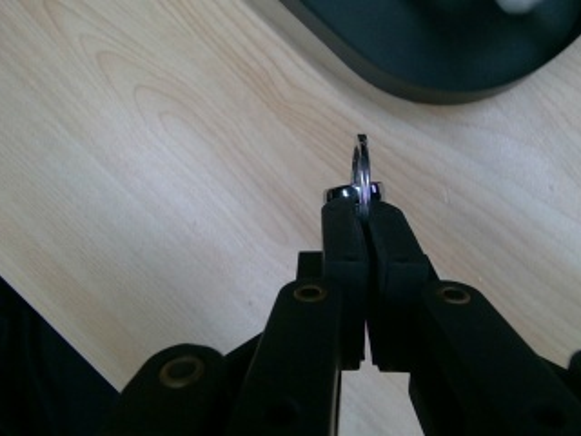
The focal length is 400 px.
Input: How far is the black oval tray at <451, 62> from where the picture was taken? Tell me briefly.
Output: 20.1 cm or so.
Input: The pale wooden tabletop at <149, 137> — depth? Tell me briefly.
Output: Roughly 23.3 cm from the viewpoint.
